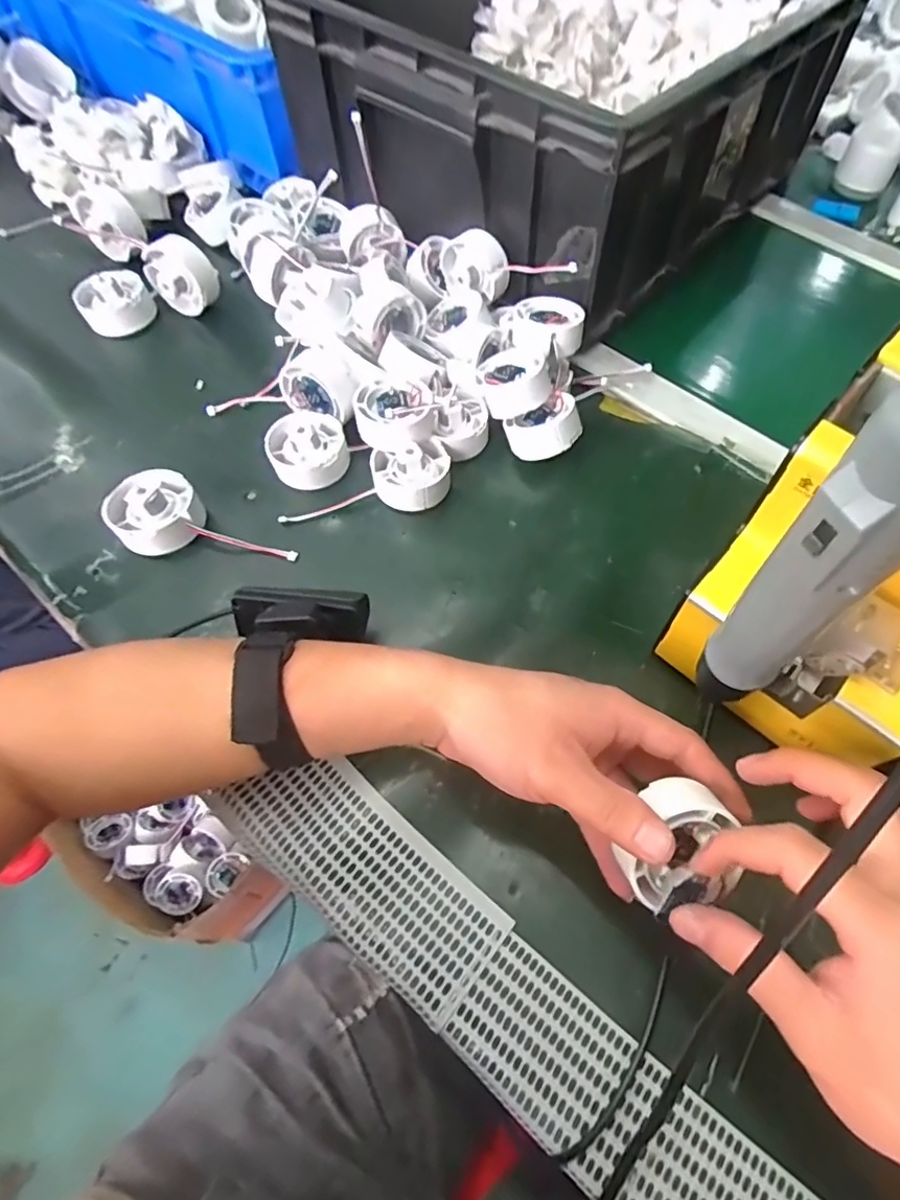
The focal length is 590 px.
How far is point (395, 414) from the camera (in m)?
0.41
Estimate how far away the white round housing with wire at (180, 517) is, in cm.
39.1
